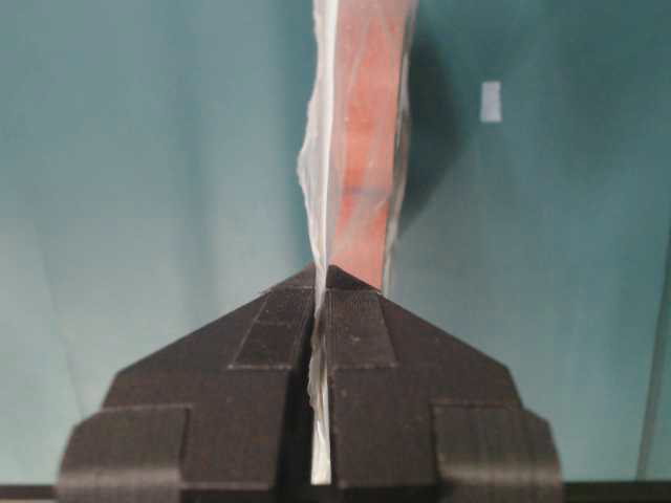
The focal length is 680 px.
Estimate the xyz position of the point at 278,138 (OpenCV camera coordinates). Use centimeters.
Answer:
(-2.6, -6.1, 33.5)

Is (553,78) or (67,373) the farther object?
(67,373)

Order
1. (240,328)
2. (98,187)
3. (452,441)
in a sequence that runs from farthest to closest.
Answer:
1. (98,187)
2. (240,328)
3. (452,441)

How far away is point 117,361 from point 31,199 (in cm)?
10.4

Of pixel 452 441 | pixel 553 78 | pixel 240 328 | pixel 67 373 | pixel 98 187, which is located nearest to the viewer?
pixel 452 441

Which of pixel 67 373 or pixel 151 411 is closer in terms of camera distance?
pixel 151 411

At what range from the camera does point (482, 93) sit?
0.313 meters

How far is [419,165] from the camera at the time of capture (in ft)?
1.084

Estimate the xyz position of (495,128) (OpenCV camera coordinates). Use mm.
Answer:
(77, -62, 319)

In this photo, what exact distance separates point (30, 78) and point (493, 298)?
0.260 m

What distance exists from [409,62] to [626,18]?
94 millimetres

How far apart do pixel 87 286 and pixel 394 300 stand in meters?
0.173

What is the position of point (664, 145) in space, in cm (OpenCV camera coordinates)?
(15.2, -5.3, 31.1)

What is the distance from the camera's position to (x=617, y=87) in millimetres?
304

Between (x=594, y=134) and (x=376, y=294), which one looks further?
(x=594, y=134)

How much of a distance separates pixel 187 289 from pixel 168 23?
139 mm

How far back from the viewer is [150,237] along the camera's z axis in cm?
36.7

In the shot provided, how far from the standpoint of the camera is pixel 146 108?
0.339 meters

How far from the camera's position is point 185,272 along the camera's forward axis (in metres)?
0.372

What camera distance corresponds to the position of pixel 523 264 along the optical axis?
13.48 inches

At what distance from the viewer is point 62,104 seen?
34.5cm

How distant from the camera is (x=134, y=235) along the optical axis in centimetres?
36.8

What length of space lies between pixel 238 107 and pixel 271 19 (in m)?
0.044
